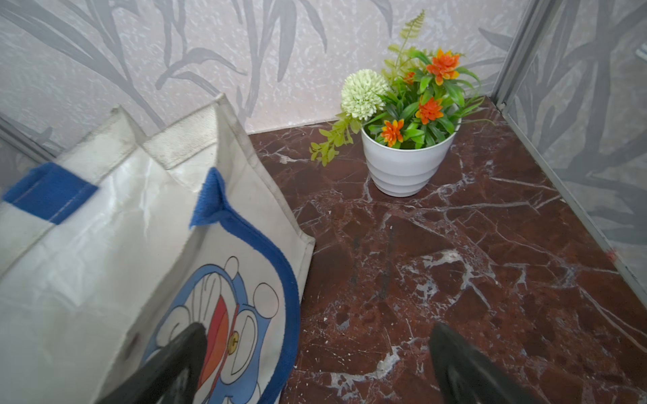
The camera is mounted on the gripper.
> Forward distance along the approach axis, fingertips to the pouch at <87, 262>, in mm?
approx. 94 mm
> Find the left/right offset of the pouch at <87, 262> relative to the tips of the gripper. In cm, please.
left by 20.3 cm
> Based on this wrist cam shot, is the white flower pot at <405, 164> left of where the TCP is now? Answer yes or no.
no
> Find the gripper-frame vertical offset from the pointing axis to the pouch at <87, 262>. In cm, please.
down by 4.5 cm
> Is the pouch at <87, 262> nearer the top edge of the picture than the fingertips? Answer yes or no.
yes
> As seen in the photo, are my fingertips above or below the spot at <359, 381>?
above
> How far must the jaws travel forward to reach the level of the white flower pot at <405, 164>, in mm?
approx. 230 mm
